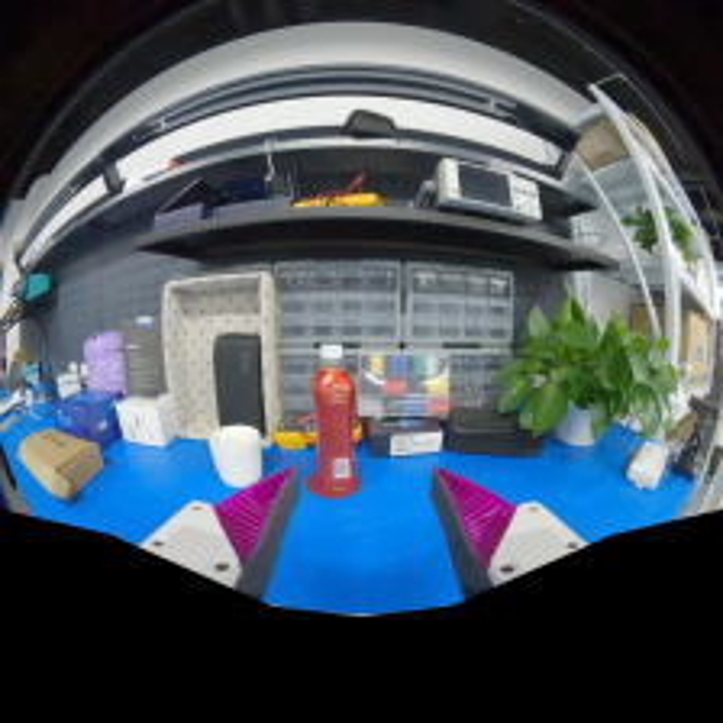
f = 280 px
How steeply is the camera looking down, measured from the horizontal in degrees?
Approximately 9°
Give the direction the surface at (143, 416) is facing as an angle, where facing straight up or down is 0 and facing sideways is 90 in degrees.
Approximately 90°
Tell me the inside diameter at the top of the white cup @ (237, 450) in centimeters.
Approximately 8.1 centimetres
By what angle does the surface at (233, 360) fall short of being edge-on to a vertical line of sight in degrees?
Approximately 0°
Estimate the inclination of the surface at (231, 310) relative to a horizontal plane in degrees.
Approximately 88°
